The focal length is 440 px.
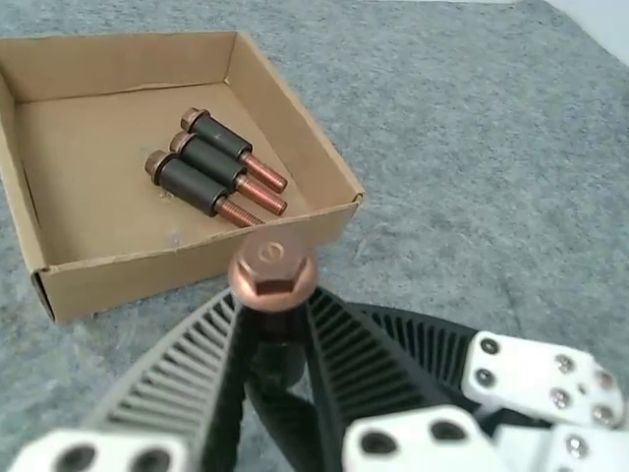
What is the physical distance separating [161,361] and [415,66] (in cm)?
45.3

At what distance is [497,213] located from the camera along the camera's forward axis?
36.8 cm

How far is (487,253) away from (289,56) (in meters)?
0.262

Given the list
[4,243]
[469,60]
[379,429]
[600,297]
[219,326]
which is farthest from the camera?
[469,60]

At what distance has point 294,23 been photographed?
1.522ft

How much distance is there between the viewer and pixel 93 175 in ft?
0.879

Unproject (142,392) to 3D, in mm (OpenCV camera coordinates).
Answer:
(-34, 30, 87)

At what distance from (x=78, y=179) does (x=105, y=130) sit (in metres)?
0.045

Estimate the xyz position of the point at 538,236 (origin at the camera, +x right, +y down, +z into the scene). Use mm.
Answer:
(183, -3, 363)

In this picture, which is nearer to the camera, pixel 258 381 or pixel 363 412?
pixel 363 412

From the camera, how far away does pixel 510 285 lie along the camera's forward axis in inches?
12.76

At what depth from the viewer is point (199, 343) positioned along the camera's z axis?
0.102 meters

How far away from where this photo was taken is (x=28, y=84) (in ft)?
0.930

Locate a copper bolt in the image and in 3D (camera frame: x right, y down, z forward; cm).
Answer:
(271, 273), at (-1.1, 0.9, 11.1)

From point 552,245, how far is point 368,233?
0.526 feet

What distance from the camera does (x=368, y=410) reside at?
0.270 feet

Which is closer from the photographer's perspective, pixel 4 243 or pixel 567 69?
pixel 4 243

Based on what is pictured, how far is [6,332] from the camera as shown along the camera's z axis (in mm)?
210

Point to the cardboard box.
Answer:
(196, 257)
